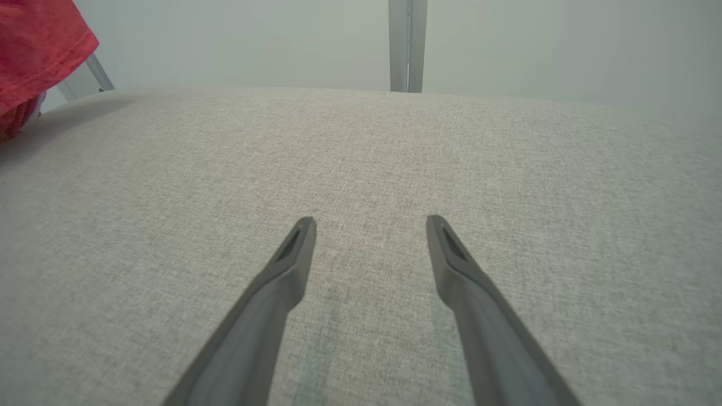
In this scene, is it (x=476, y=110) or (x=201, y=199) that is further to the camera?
(x=476, y=110)

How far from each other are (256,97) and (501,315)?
1.127 ft

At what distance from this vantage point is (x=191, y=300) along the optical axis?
5.20 inches

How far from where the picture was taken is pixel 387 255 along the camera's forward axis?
0.462ft

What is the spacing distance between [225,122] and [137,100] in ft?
0.656

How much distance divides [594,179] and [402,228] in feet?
0.435

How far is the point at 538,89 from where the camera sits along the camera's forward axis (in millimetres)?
542

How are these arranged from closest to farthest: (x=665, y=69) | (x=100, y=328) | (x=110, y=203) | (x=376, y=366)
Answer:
1. (x=376, y=366)
2. (x=100, y=328)
3. (x=110, y=203)
4. (x=665, y=69)

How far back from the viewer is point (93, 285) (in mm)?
144

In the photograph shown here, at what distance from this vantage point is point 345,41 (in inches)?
23.42

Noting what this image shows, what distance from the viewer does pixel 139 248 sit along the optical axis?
0.159m

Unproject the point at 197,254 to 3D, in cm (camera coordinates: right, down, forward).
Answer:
(-8.9, 2.9, 15.2)

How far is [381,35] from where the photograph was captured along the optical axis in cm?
56.6

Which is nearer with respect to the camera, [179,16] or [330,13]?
[330,13]

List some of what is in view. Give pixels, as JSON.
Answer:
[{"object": "garment", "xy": [39, 45]}]

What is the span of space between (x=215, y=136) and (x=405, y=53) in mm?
468

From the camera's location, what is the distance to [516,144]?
211 mm

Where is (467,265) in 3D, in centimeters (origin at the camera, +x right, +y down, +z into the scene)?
(3.1, 1.8, 7.9)
